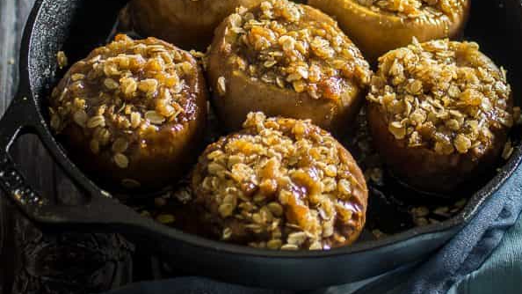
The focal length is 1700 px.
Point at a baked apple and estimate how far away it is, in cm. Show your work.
Location: (280, 187)
Opposite edges: (192, 177), (366, 197)
Size in the image = sqrt((366 - 192)^2 + (197 - 177)^2) = 175 px
True size ≈ 7.7 cm
Distance from the camera = focal length * true size / size in the image = 1700 * 7.7 / 175 = 74.8 cm
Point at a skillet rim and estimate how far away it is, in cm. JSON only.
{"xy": [207, 244], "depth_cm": 71.0}
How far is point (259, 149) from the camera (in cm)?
75.6
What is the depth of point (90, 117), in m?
0.77
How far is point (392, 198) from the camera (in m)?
0.79
